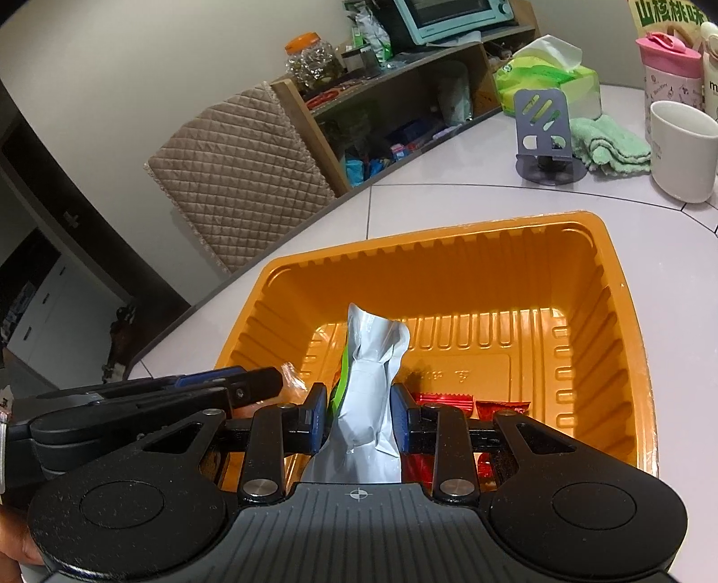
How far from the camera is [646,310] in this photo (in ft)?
0.590

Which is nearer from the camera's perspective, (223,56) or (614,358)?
(614,358)

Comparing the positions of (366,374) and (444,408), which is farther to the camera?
(366,374)

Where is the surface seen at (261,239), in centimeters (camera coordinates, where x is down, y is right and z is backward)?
(-22.3, -30.6, -100.3)

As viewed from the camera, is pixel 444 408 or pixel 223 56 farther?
pixel 223 56

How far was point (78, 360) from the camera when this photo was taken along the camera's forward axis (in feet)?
5.629

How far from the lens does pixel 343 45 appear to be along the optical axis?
90.7 cm

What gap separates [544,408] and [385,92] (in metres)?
1.264

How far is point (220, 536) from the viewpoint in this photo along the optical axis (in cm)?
4.3

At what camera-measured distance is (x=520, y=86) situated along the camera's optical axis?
0.356 m

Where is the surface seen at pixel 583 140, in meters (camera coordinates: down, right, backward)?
(-0.185, 0.245, -0.270)

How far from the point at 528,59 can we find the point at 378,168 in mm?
627

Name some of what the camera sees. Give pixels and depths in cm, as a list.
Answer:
- silver-backed snack bag (369, 385): 13.6 cm

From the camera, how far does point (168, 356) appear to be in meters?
0.408

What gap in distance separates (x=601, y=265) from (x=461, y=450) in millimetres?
150

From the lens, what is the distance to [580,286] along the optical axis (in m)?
0.183

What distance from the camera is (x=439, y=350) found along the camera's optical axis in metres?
0.244

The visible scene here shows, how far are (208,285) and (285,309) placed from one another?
116.9cm
